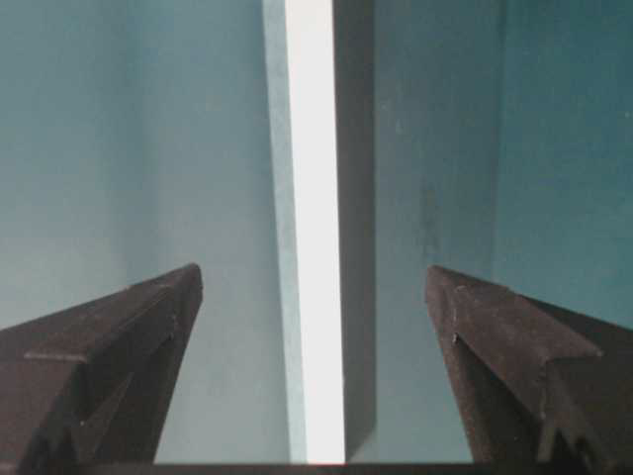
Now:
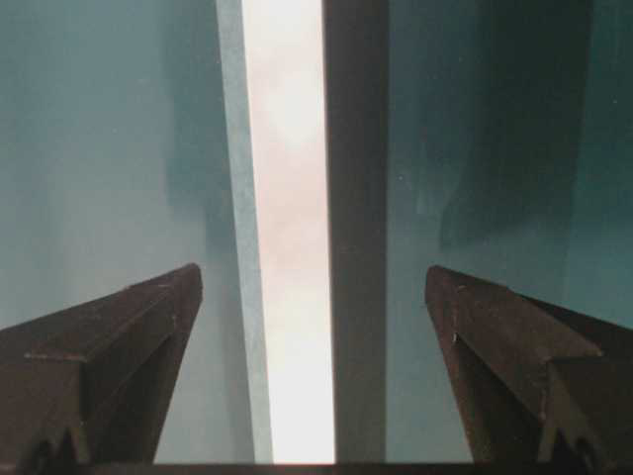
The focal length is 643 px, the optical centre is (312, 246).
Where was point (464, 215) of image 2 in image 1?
[426, 124]
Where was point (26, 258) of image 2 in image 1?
[125, 157]
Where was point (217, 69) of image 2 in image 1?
[260, 23]
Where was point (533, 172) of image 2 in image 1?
[472, 94]
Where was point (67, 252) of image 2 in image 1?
[154, 152]
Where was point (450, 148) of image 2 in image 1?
[415, 77]
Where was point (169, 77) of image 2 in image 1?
[228, 29]
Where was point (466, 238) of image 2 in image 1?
[427, 141]
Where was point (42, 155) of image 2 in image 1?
[140, 83]
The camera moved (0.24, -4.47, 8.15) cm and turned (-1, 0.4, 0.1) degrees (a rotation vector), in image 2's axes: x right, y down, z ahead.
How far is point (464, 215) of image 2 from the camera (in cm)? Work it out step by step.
Match in image 1: (426, 124)
Lens distortion: small
Corrected for the turn = (426, 124) rotated by (1, -0.4, -0.1) degrees = (422, 112)
Shift in y = 112 − 215 = -103 px
Pixels from centre = 112 − 246 = -134 px
Depth = (focal length × move down − pixels from centre × move ahead) ÷ shift = (643 × (-4.47) − (-134) × 8.15) ÷ (-103) = (-2874.21 − (-1092.1)) ÷ (-103) = -1782.11 ÷ (-103) = 17.3 cm
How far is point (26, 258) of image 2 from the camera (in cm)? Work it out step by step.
Match in image 1: (125, 157)
Lens distortion: small
Corrected for the turn = (125, 157) rotated by (1, -0.4, -0.1) degrees = (119, 146)
Shift in y = 146 − 258 = -112 px
Pixels from centre = 146 − 246 = -100 px
Depth = (focal length × move down − pixels from centre × move ahead) ÷ shift = (643 × (-4.47) − (-100) × 8.15) ÷ (-112) = (-2874.21 − (-815)) ÷ (-112) = -2059.21 ÷ (-112) = 18.4 cm
